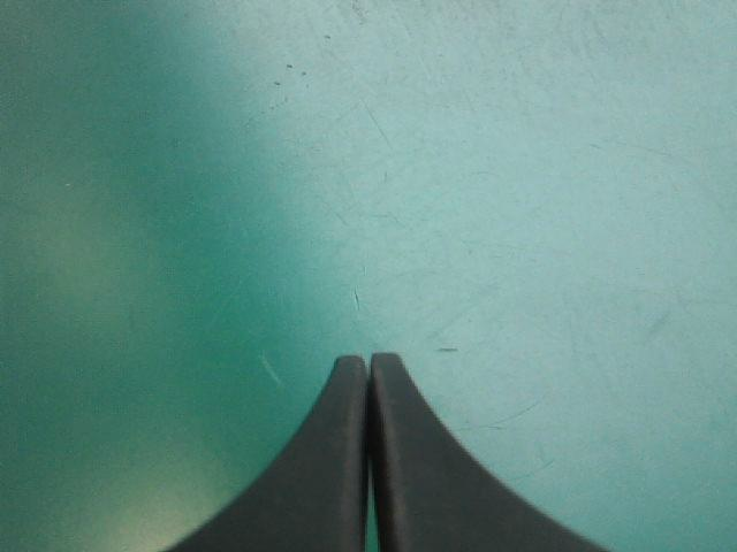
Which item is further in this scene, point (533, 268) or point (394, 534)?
point (533, 268)

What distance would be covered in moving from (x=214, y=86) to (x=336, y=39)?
79 mm

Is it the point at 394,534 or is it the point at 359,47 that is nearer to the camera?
the point at 394,534

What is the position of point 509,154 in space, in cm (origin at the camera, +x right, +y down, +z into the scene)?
(7.9, -5.1, 31.2)

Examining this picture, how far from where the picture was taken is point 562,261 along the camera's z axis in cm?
28.9

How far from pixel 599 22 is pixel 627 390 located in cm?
21.0

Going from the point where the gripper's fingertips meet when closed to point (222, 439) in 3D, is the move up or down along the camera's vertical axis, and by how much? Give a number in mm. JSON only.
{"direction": "down", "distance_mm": 60}

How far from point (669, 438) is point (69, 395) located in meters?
0.284

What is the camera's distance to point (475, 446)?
26.2cm

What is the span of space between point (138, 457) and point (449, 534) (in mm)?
252

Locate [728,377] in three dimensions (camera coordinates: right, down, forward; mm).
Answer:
(166, 60, 263)

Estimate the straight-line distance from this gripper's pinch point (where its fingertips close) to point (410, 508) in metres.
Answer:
0.054

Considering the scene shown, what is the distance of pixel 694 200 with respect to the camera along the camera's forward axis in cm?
29.4

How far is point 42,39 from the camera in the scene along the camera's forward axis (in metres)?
0.364

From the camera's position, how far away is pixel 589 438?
259 millimetres

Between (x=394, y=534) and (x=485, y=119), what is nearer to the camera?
(x=394, y=534)

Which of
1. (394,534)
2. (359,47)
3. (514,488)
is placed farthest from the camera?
(359,47)

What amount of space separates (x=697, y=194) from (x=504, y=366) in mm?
135

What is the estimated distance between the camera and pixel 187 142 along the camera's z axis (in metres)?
0.330

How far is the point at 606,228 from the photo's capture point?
293 millimetres

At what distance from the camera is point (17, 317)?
0.302 meters

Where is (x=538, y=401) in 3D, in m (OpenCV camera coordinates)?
(0.081, 0.072, 0.267)

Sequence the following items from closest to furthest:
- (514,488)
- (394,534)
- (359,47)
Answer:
(394,534) → (514,488) → (359,47)

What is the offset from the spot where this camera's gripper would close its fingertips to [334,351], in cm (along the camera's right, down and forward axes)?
(-1.6, 2.0, 16.2)

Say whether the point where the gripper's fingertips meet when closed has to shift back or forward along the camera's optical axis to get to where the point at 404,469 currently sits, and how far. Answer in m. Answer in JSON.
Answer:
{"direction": "back", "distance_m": 0.044}

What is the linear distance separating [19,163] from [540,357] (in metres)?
0.308

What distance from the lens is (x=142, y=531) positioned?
262 mm
